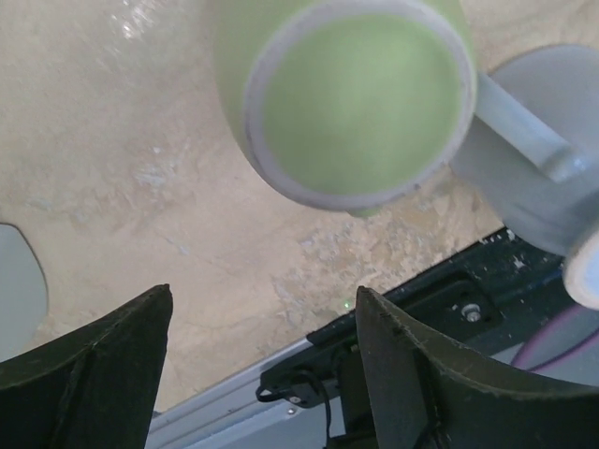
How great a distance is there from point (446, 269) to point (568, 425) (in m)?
0.25

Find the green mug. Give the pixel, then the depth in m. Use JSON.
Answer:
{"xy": [551, 159], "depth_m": 0.152}

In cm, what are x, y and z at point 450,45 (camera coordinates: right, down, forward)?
(3.2, -3.9, 8.8)

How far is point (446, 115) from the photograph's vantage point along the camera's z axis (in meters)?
0.10

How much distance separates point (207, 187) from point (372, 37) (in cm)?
16.1

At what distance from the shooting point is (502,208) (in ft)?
0.61

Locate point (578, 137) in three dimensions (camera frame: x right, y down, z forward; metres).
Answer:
(0.105, -0.033, 0.153)

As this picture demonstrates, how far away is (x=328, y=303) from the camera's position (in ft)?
0.99

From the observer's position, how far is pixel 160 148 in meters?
0.21

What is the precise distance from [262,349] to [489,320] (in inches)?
7.17

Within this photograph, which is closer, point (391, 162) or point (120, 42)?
point (391, 162)

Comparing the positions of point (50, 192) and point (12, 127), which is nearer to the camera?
point (12, 127)

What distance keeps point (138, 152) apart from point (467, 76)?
0.566 ft

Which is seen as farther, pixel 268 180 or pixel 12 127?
pixel 12 127

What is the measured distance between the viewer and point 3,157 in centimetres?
20.8

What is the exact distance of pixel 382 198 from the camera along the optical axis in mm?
113

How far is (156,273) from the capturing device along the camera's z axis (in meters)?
0.27

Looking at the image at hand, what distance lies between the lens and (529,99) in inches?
6.86
